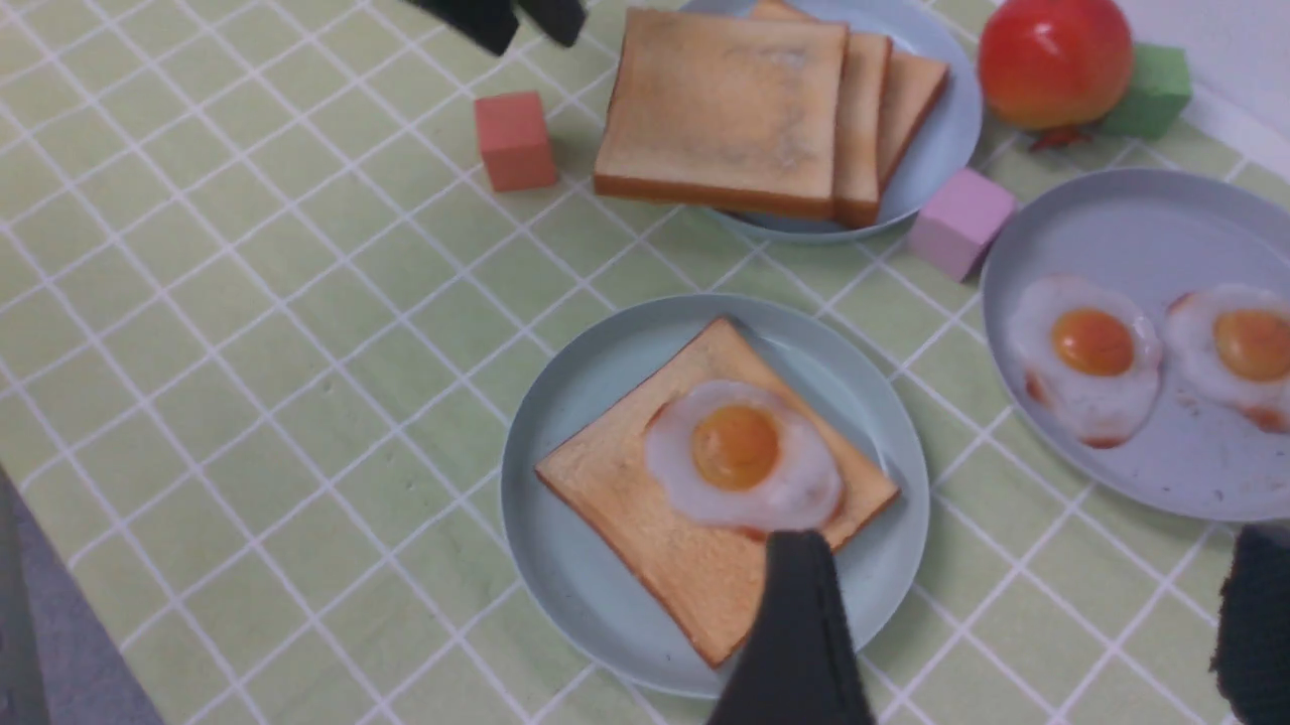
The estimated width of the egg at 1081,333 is 7.9 cm.
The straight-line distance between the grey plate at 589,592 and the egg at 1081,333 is 26.1 cm.
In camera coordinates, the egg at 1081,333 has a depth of 43.7 cm.
